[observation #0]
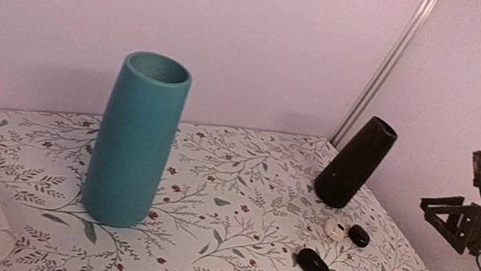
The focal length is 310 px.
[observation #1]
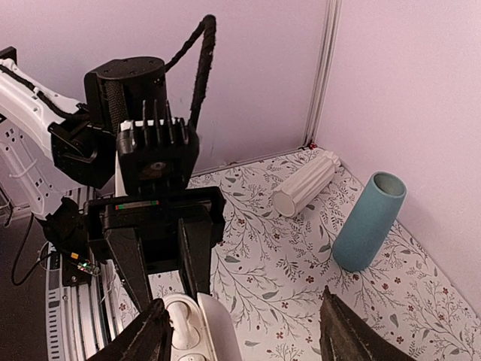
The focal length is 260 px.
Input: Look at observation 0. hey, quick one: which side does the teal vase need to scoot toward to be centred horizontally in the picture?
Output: right
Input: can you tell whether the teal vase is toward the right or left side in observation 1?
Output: right
